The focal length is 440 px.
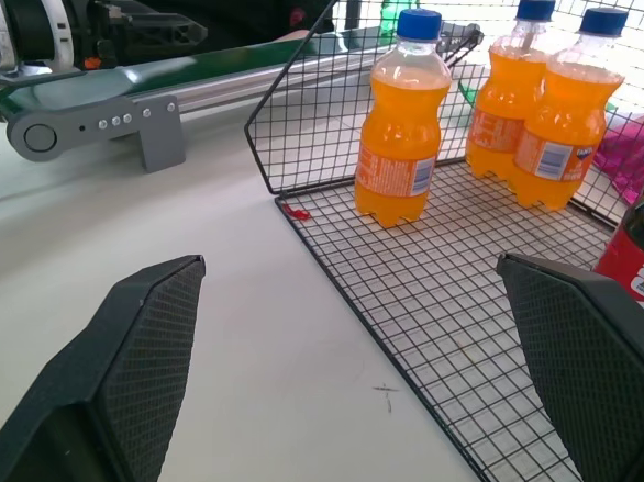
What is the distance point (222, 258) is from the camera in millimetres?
323

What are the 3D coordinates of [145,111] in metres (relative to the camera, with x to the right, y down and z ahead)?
(-0.156, -0.115, 0.384)

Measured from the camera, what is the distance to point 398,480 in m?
0.203

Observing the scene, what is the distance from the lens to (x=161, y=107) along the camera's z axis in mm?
394

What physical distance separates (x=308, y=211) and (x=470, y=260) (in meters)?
0.139

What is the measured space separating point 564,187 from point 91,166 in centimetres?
43.6

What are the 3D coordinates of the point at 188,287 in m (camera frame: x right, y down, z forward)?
(-0.028, 0.010, 0.092)

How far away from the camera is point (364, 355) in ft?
0.857

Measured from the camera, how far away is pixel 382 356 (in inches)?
10.29

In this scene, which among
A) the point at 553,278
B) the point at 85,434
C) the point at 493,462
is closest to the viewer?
the point at 85,434

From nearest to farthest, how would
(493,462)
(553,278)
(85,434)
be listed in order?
(85,434), (553,278), (493,462)

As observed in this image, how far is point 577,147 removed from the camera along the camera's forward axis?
35.2 centimetres

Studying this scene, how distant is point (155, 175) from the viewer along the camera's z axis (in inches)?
16.38

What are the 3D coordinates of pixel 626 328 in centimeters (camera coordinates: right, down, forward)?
(4.6, 1.3, 6.6)

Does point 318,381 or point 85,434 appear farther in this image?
point 318,381

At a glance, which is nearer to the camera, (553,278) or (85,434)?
(85,434)

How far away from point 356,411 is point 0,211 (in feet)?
1.094

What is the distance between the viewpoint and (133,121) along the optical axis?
14.99 inches

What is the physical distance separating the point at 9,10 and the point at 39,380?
1.138 feet

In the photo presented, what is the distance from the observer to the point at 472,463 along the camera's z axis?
211 mm

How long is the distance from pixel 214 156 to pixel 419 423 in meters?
0.331

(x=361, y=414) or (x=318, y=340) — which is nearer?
(x=361, y=414)

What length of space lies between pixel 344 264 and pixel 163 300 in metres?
0.252
